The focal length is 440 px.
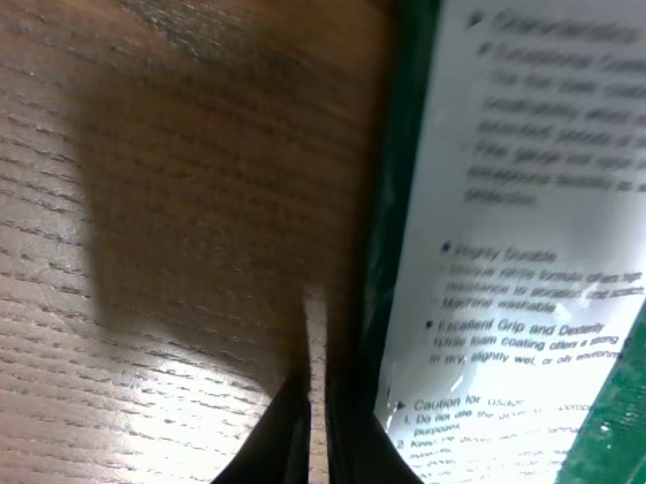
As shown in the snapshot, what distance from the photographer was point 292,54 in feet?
0.224

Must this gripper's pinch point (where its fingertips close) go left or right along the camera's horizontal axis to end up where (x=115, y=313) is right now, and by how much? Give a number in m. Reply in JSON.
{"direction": "left", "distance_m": 0.036}

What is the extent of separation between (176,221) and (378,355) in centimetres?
4.5

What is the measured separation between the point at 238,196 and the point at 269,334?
0.094 ft

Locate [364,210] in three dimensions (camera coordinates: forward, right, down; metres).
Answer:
(0.075, 0.007, -0.005)

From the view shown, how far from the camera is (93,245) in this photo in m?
0.075

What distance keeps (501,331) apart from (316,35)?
62 mm

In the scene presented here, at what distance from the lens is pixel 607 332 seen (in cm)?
8.8

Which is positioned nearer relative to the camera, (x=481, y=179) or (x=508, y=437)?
(x=481, y=179)

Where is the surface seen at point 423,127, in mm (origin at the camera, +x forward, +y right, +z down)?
(67, 15, -17)

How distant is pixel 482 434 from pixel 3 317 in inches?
3.91

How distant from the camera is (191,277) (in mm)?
80

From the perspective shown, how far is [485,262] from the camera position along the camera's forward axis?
76mm

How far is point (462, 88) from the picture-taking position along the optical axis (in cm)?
6.4

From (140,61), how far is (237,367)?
5.9 centimetres

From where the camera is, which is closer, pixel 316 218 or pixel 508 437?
pixel 316 218

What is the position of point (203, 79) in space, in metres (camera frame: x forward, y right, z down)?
(0.068, -0.019, -0.025)

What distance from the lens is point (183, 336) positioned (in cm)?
8.5

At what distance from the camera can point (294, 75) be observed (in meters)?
0.069

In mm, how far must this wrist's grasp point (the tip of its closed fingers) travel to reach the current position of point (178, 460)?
33

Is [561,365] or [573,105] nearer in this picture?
[573,105]

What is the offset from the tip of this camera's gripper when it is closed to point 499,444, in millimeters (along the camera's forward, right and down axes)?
(4, 43, 12)

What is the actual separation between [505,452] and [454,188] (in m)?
0.068

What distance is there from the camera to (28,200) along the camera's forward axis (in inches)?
2.79
